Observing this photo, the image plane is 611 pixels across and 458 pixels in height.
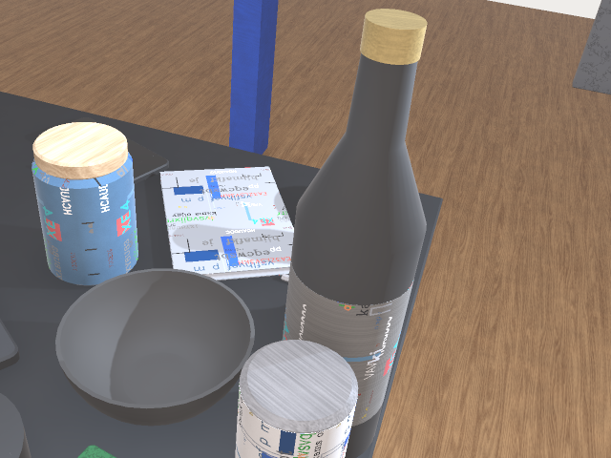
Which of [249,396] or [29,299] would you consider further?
[29,299]

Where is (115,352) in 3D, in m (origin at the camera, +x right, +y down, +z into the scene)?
(-0.148, 0.097, 0.514)

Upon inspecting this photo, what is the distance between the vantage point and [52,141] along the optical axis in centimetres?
53.7

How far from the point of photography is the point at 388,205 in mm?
351

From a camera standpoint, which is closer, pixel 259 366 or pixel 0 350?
pixel 259 366

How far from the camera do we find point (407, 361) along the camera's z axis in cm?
175.7

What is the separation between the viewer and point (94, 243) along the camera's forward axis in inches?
21.85

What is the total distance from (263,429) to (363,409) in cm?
10.8

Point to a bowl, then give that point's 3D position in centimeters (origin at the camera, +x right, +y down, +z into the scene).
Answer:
(155, 344), at (-12.1, 9.3, 53.0)

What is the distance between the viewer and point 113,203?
0.544 meters

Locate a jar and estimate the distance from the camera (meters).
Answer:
[86,201], 0.529 meters

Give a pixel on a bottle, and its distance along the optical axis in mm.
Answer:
(363, 223), 352 mm

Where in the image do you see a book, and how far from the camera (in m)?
(227, 222), 0.669 m

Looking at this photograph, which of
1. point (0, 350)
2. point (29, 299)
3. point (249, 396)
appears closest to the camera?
point (249, 396)

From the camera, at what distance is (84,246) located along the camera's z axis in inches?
21.82

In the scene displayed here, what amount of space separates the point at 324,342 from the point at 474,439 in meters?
1.310

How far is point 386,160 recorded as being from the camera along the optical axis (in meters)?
0.345

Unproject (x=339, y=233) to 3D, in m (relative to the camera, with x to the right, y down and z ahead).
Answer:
(0.018, 0.002, 0.355)

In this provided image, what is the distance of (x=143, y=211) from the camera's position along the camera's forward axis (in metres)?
0.687

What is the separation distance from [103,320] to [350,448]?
21.2 cm

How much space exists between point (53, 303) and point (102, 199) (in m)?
0.106
